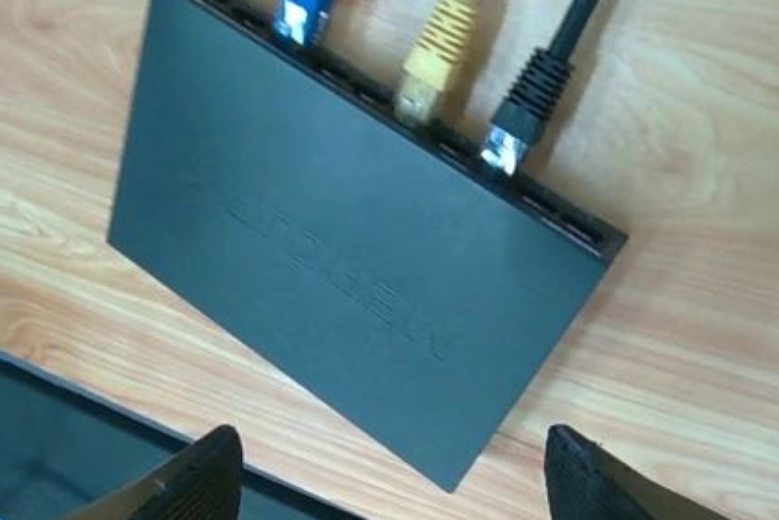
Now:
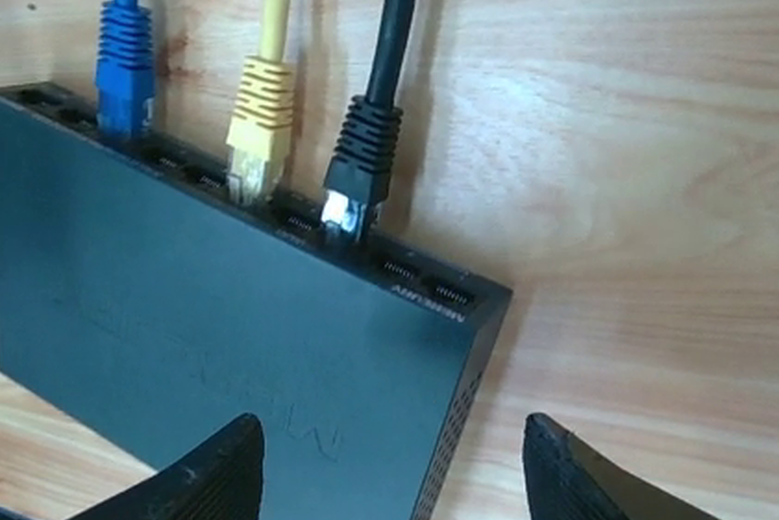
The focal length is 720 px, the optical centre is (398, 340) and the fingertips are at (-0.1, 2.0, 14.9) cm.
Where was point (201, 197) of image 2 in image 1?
[370, 112]
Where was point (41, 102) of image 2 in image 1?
out of view
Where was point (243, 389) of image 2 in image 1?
[368, 288]
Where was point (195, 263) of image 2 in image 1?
[349, 170]
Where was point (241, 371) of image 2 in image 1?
[370, 272]
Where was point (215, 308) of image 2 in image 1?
[359, 213]
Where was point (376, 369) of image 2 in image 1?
[503, 288]
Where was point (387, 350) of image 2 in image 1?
[518, 273]
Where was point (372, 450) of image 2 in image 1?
[483, 357]
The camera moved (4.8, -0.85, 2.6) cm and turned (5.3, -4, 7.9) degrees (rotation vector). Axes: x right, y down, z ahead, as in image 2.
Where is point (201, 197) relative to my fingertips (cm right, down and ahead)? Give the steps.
Match in image 1: (370, 112)
Lens distortion: small
Corrected for the turn = (370, 112) rotated by (-5.3, 4, -7.9) degrees = (394, 186)
Disparity in x = 394 − 201 = 193 px
Pixels from centre = 394 − 398 = -4 px
Depth = (focal length × move right − pixels from centre × move ahead) / disparity = (720 × 4.8 − (-4) × 2.6) / 193 = (3456 − (-10.4)) / 193 = 3466.4 / 193 = 18.0 cm
Right of the camera = (x − centre x) × depth / focal length = (201 − 398) × 18.0 / 720 = -4.9 cm
Down from the camera = (y − centre y) × depth / focal length = (197 − 340) × 18.0 / 720 = -3.6 cm
Offset = (right, down, depth) − fingertips = (-4.9, -3.6, 18.0) − (-0.1, 2.0, 14.9) = (-4.8, -5.6, 3.1) cm
Would closing now pinch that exact spot? no
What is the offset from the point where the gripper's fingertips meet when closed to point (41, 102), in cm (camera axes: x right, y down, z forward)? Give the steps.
Match in image 1: out of view, so can't triangulate
Estimated depth ≈ 20.9 cm
Right of the camera ≈ -10.5 cm
Down from the camera ≈ -7.0 cm
Offset = (right, down, depth) − fingertips = (-10.5, -7.0, 20.9) − (-0.1, 2.0, 14.9) = (-10.4, -9.0, 6.0) cm
Would closing now pinch that exact spot? no
